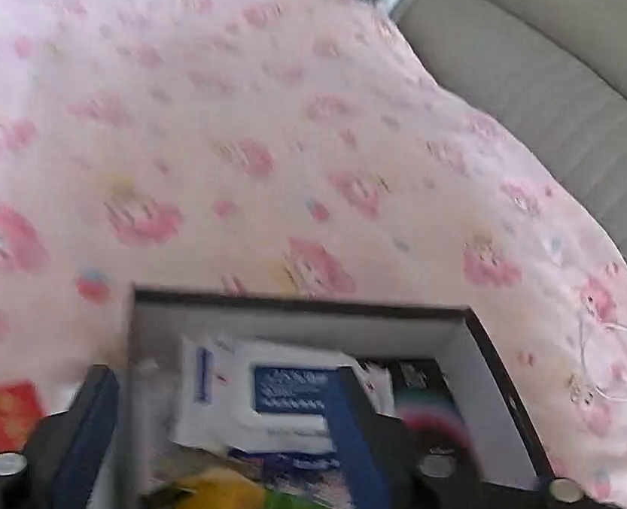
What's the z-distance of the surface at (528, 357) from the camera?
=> 47.0 cm.
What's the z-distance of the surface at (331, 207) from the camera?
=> 58.0 cm.
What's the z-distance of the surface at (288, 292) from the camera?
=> 46.5 cm.
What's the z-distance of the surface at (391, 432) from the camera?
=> 9.5 cm.
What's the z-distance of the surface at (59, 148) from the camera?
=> 45.8 cm.
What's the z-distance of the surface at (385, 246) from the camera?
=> 54.9 cm.
